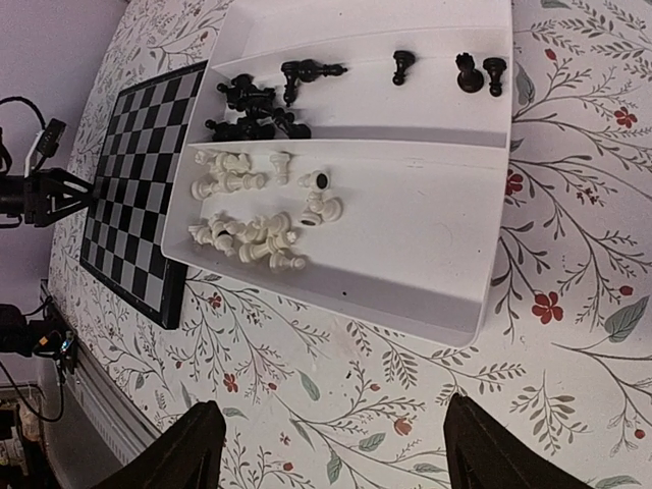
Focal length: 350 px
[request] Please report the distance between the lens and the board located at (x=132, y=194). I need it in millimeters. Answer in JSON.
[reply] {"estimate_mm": 368}
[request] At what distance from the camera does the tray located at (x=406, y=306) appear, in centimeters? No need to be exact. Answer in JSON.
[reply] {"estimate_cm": 21}
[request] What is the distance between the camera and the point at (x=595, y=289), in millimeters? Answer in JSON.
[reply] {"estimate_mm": 152}
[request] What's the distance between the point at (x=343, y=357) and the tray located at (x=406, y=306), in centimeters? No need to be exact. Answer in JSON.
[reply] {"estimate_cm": 6}
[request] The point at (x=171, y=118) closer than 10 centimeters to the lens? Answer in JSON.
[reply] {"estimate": false}
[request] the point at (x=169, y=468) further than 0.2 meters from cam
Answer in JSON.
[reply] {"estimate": false}
